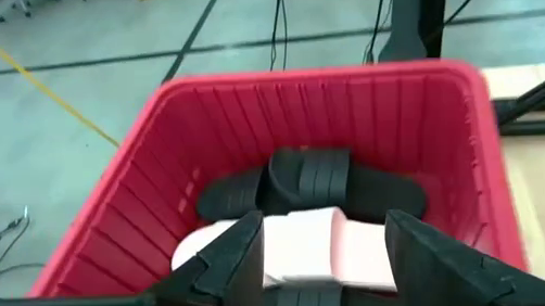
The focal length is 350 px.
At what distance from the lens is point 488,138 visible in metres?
0.34

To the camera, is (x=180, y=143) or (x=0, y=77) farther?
(x=0, y=77)

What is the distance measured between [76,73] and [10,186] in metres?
1.11

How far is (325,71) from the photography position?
480 mm

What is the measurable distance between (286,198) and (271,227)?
49 millimetres

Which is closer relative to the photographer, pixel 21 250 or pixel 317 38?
pixel 21 250

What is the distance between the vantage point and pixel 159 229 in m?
0.50

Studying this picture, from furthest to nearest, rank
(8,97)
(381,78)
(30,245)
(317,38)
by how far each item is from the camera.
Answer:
(8,97)
(317,38)
(30,245)
(381,78)

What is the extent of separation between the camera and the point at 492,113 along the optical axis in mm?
356

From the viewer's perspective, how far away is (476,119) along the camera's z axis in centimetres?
36.0

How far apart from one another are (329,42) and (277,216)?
2024mm

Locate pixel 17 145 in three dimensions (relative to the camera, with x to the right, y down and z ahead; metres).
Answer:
(-1.718, -0.046, 2.467)

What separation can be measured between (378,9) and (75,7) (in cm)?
324.3

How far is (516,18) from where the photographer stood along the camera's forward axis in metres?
2.01

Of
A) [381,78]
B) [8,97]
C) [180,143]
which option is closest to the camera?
[381,78]

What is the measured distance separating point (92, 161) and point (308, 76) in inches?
79.83

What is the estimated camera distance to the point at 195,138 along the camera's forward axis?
1.911 feet

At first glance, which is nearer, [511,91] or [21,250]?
[511,91]

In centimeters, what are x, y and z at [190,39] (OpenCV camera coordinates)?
(-63.8, -89.0, 281.7)

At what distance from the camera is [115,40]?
313.8 centimetres

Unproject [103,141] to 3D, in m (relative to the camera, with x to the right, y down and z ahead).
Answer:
(-1.054, -0.070, 2.264)

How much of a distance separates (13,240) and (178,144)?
188.8 centimetres

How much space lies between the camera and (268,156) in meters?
0.59
